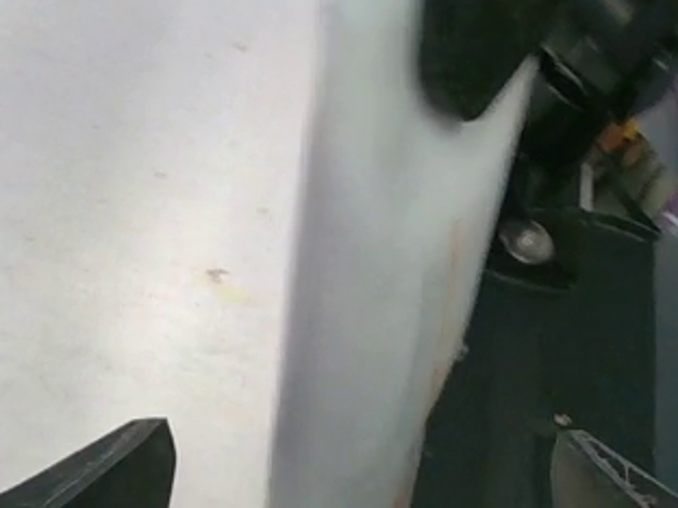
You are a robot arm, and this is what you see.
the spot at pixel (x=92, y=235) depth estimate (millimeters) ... 410
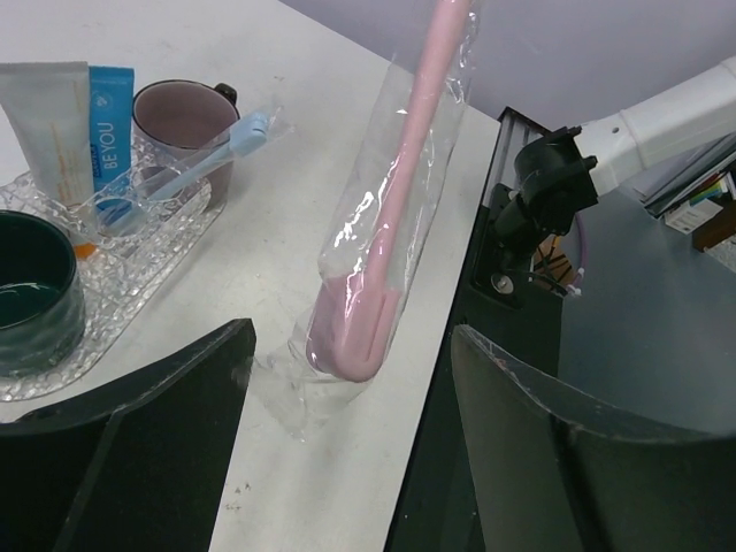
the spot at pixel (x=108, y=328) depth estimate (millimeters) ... 357
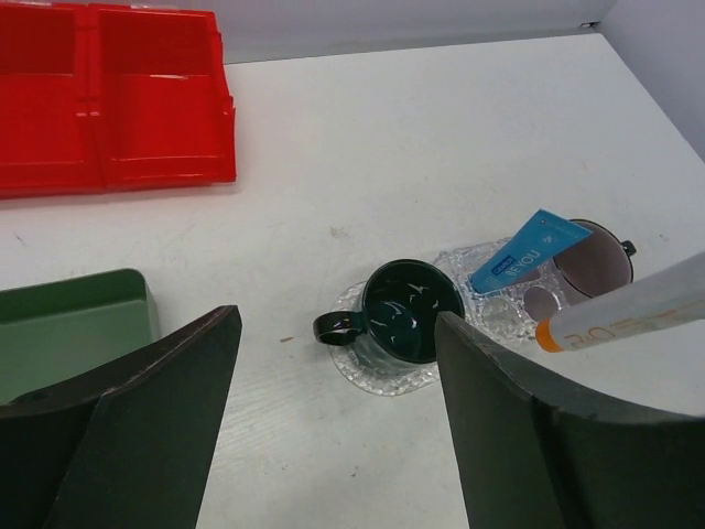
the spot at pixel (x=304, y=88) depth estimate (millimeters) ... 544
